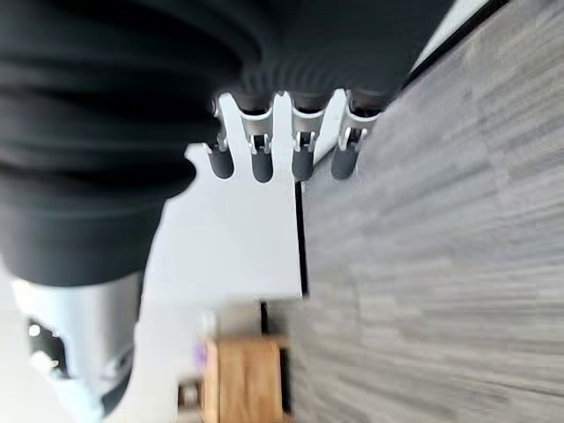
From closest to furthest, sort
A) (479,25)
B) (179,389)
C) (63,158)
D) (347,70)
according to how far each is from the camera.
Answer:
(63,158) < (347,70) < (479,25) < (179,389)

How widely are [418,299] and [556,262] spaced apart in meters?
0.319

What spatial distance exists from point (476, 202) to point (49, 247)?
790 mm

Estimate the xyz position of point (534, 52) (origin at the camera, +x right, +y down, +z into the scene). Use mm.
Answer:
(540, -350, 554)

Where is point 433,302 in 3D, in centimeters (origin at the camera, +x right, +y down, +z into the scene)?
(42.9, 20.4, 72.9)

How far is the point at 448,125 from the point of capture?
0.721 m

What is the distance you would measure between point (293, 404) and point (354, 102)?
1.510 m

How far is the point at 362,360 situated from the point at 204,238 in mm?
764

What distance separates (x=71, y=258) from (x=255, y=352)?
138.1 centimetres

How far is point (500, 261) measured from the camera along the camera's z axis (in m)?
0.593

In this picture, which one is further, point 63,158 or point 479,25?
point 479,25

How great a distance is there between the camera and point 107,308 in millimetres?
77

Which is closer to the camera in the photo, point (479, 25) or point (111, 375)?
point (111, 375)

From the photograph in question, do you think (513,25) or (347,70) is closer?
(347,70)

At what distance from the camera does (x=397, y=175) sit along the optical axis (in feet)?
2.818

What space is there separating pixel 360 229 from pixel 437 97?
451mm

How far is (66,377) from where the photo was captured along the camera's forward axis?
8.1cm

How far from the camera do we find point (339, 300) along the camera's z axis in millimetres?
1070

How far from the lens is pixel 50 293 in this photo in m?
0.069

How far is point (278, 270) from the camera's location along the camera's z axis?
4.207ft

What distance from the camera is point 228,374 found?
1244mm

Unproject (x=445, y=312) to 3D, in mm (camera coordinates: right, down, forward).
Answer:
(441, 219, 696)

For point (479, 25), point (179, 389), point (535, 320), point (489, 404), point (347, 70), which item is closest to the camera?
point (347, 70)
